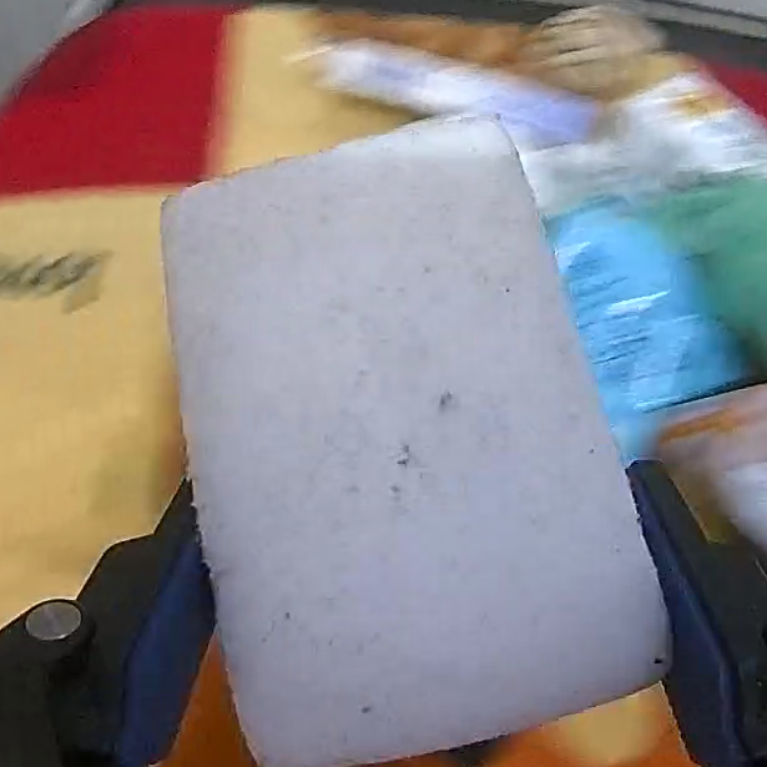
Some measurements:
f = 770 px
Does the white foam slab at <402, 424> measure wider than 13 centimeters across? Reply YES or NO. NO
